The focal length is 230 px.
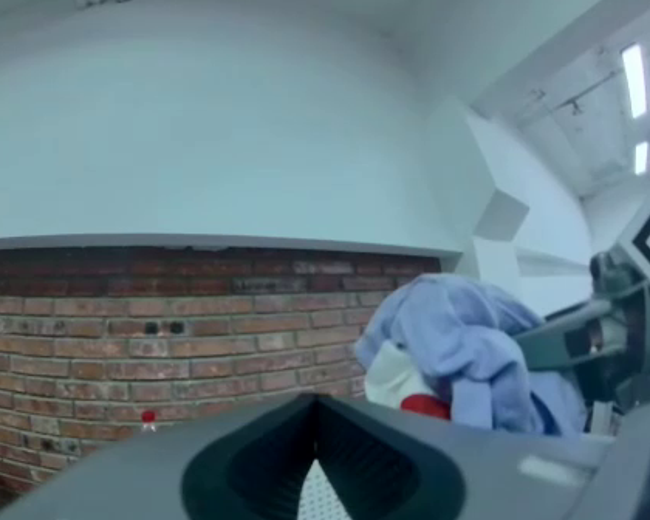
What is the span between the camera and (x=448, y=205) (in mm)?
973

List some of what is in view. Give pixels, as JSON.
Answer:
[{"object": "lavender garment", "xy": [468, 342]}]

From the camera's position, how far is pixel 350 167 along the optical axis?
77.2cm

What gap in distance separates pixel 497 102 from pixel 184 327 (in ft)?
5.57

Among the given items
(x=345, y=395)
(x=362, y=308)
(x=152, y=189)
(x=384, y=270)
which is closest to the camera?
(x=152, y=189)

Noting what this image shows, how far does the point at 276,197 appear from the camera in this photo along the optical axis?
24.66 inches

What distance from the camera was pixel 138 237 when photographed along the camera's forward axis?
480 mm

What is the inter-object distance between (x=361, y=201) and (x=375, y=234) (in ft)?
0.38

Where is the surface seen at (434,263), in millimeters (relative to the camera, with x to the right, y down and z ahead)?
(504, 12, 1037)

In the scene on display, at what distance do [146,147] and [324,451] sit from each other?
29.52 inches

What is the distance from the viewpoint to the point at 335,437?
8.3cm

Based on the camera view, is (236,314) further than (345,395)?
No

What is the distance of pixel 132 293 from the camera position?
52.4 centimetres

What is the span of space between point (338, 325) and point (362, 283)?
0.18m

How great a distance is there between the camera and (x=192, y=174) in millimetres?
544

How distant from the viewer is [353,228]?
711 mm

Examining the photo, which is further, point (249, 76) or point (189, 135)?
point (249, 76)

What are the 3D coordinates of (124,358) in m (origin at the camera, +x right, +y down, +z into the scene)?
(-0.540, 0.257, 0.469)
